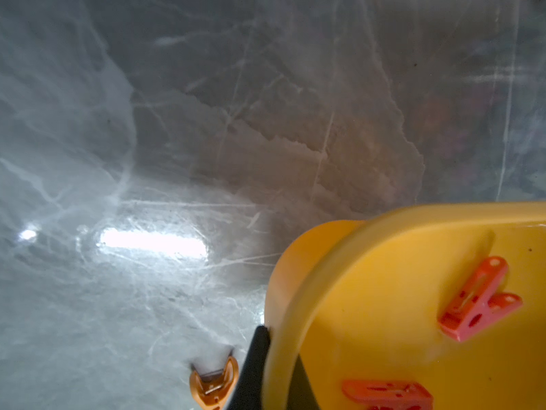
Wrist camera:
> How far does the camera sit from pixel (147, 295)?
0.128 meters
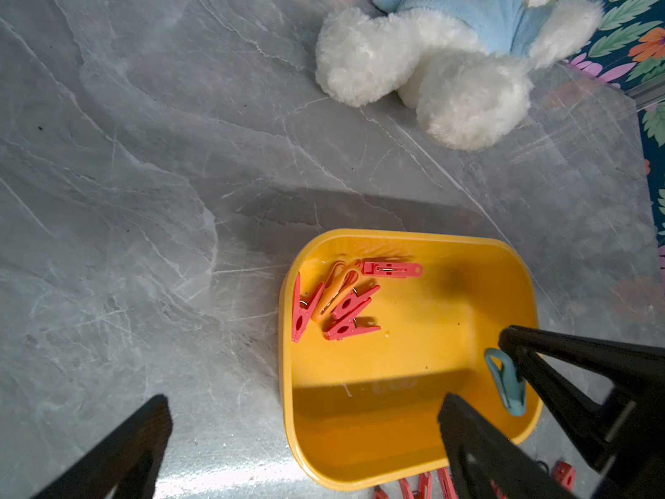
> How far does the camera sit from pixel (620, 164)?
0.523 meters
